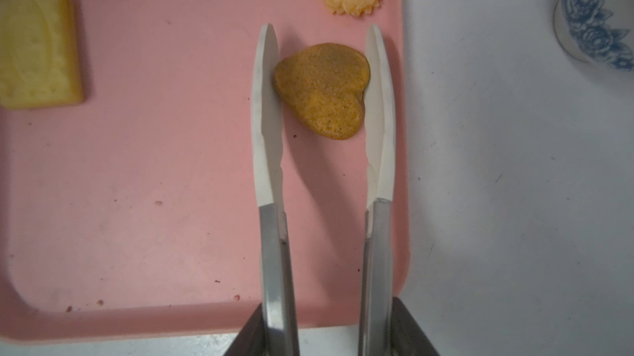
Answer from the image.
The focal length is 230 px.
planar fingertip move to the blue-and-white floral ceramic bowl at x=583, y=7	Right: 148 millimetres, up: 110 millimetres.
planar fingertip move to the pink tray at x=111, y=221	Left: 108 millimetres, up: 14 millimetres.
the pink tray distance along gripper axis	39 millimetres.
camera range to the blue-and-white floral ceramic bowl	130 millimetres.
